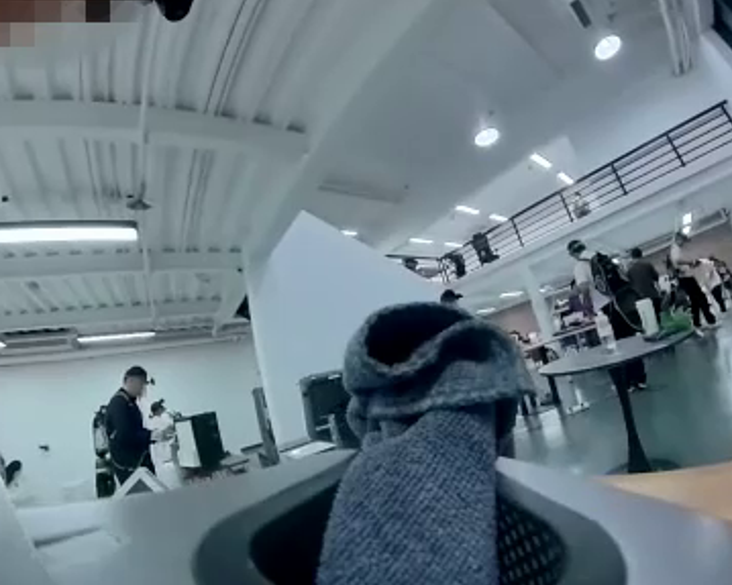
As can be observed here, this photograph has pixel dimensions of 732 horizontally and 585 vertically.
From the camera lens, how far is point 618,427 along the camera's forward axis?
70.23 inches

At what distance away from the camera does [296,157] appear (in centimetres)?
210.2

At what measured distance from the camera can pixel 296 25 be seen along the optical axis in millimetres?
1332

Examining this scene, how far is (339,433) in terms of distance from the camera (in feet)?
7.323

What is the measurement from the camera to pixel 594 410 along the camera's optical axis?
2.350 metres

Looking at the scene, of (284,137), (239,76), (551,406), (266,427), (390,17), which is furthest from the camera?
(266,427)

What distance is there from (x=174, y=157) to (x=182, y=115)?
1.598 ft

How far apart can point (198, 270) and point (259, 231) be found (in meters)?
1.041

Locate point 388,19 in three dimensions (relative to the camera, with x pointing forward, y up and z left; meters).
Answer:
(1.262, 1.364, -0.058)

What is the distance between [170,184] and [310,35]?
5.252ft

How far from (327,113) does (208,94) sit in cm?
72.4

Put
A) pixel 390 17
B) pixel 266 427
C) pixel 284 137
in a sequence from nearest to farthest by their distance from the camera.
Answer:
pixel 390 17 → pixel 284 137 → pixel 266 427

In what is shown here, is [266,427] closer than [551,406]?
No

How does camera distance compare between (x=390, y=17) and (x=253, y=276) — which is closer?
(x=390, y=17)

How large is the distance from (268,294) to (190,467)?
1926mm

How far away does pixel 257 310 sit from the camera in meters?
3.362

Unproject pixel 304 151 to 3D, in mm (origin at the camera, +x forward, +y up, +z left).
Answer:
(2087, 979, 446)

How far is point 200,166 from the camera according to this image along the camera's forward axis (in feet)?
7.207

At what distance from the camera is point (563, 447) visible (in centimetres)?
193.4

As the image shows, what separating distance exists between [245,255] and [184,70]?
2208 millimetres

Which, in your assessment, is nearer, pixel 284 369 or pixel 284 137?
pixel 284 137

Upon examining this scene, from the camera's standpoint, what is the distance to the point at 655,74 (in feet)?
12.262

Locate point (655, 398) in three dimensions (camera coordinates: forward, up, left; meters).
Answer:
(1.918, -0.950, -2.526)
